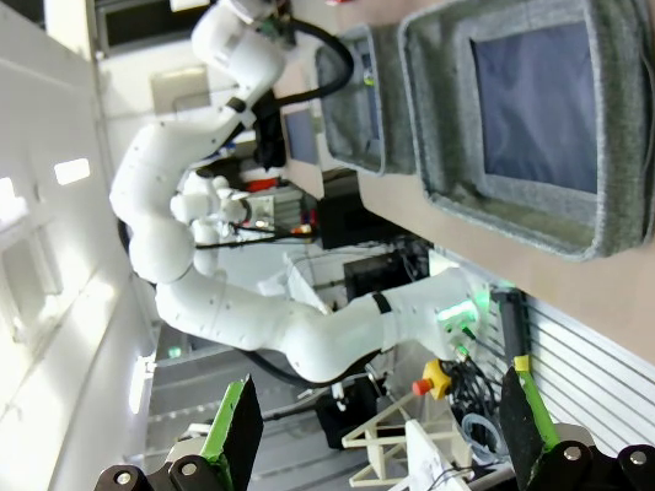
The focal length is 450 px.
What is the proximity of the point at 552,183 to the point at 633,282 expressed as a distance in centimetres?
12.9

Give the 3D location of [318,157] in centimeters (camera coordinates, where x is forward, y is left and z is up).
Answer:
(187.9, 3.8, 37.2)

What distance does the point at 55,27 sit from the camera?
4.065 meters

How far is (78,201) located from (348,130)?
3.802 metres

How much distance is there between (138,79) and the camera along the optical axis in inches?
191.18

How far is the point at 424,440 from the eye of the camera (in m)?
1.025

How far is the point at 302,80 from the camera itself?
180.5cm

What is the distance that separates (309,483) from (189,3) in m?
4.933

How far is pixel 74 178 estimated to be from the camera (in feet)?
12.457

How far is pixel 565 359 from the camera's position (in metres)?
0.618

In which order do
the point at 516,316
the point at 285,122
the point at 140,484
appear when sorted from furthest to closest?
the point at 285,122, the point at 516,316, the point at 140,484

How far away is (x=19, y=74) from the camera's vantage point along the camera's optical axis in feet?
8.906

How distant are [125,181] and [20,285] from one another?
231.2 centimetres

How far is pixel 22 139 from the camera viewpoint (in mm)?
2744

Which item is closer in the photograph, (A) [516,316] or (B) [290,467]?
(A) [516,316]

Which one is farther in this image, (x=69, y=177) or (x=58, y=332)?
(x=69, y=177)

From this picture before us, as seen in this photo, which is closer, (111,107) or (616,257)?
(616,257)

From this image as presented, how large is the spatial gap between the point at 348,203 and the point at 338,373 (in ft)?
3.893

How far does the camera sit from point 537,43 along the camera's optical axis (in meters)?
0.367

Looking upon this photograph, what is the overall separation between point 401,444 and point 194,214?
174.8cm

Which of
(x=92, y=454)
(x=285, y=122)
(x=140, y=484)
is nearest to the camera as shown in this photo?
(x=140, y=484)

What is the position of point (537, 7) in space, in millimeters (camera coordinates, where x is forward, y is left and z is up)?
(345, -192, 224)

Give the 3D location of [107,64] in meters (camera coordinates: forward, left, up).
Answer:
(4.684, 2.666, 2.204)
